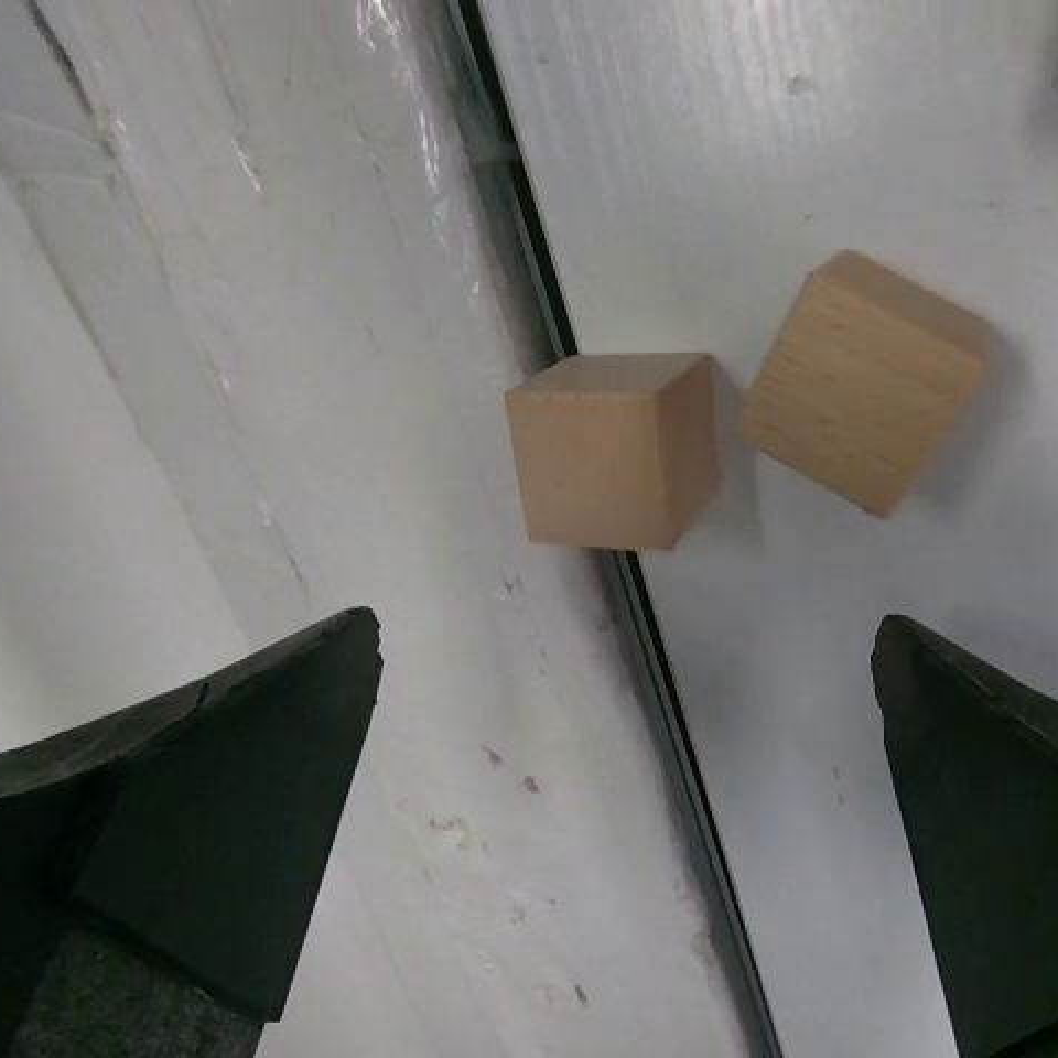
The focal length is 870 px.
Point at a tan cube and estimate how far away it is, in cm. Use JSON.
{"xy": [609, 430], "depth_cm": 15.0}
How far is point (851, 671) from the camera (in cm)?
18.6
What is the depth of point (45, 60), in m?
0.197
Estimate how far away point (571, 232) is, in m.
0.169
